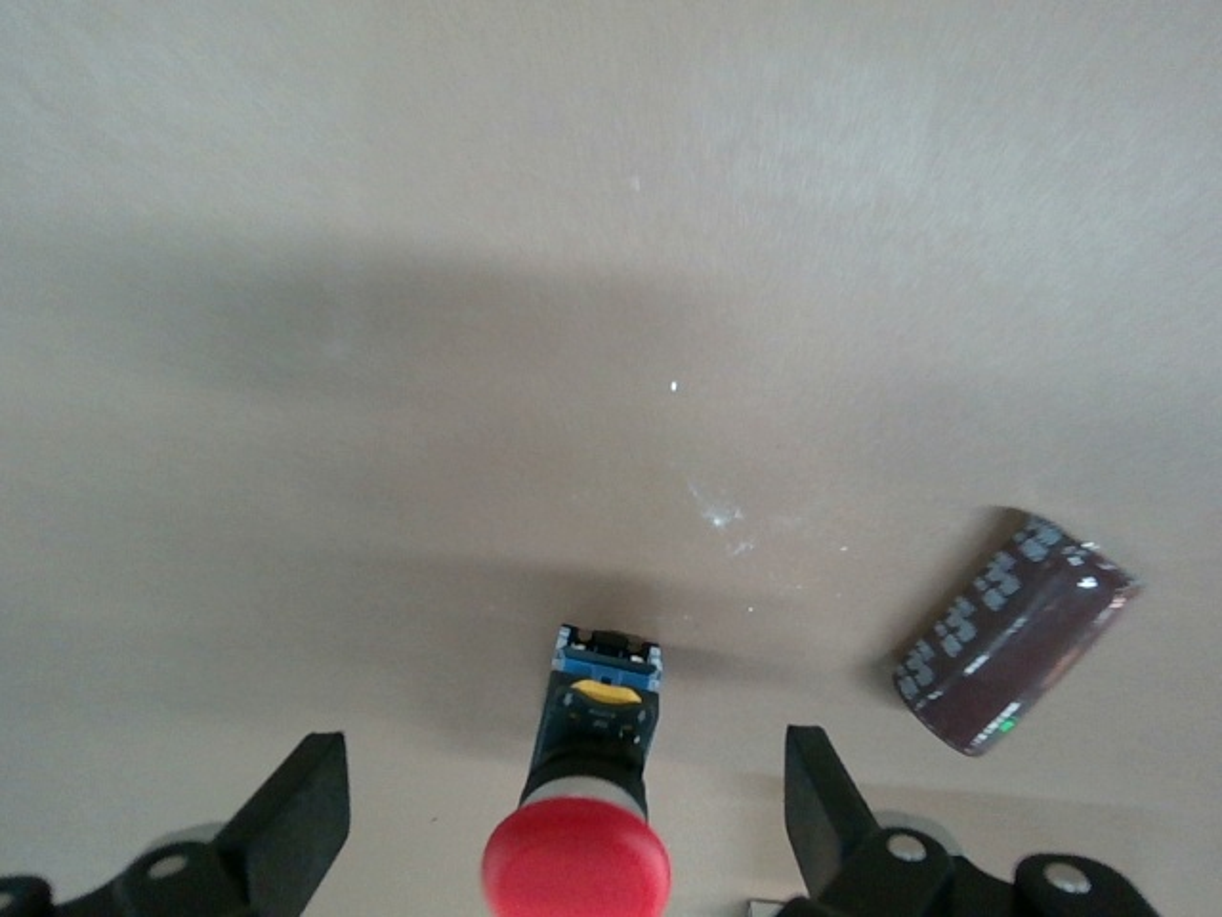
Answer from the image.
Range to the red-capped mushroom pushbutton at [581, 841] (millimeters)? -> 146 mm
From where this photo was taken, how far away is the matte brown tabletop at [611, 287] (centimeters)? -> 18.6 cm
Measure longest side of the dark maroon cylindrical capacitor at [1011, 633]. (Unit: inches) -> 2.4 in
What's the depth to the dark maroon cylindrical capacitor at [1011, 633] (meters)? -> 0.184 m
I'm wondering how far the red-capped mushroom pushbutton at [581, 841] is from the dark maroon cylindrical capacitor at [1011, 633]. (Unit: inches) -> 4.6 in
